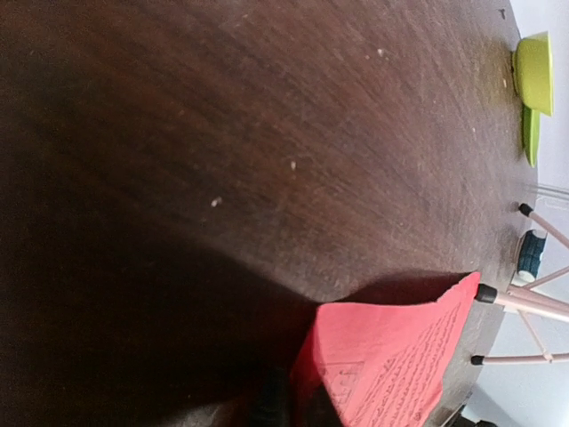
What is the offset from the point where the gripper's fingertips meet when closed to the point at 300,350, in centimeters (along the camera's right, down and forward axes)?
(0.2, -0.5, 1.3)

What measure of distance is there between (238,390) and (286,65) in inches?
4.09

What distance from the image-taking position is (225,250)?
77mm

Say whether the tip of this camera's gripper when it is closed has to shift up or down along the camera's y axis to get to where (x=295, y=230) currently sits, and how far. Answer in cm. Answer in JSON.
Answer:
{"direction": "up", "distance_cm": 5.1}

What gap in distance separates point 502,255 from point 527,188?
234 millimetres

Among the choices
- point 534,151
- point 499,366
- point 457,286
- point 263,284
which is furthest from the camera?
point 499,366

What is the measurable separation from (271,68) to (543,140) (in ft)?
2.643

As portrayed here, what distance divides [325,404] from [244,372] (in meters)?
0.034

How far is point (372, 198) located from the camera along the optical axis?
0.374ft

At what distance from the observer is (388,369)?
165 millimetres

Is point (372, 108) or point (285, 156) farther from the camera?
point (372, 108)

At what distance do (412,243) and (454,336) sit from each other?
190 mm

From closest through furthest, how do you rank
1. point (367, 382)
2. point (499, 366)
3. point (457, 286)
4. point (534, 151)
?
point (367, 382)
point (457, 286)
point (534, 151)
point (499, 366)

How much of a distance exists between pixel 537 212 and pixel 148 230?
1.134m

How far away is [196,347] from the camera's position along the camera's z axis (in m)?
0.077

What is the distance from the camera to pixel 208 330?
0.257ft

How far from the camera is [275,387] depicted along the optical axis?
76 mm

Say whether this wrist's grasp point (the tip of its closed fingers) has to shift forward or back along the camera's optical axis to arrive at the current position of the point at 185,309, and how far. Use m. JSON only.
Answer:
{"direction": "back", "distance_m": 0.021}

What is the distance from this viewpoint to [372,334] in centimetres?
13.5

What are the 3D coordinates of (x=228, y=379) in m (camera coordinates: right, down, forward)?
(-0.021, 0.051, 0.087)

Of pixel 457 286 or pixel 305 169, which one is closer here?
pixel 305 169

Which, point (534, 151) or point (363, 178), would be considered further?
point (534, 151)

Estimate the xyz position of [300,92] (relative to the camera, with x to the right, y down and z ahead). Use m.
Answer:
(0.003, -0.038, 0.081)

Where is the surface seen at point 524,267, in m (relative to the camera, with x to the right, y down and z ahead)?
(0.469, 0.089, 0.477)

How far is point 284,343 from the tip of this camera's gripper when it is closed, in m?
0.013

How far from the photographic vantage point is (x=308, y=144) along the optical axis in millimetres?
87

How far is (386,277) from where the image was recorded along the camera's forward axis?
136mm
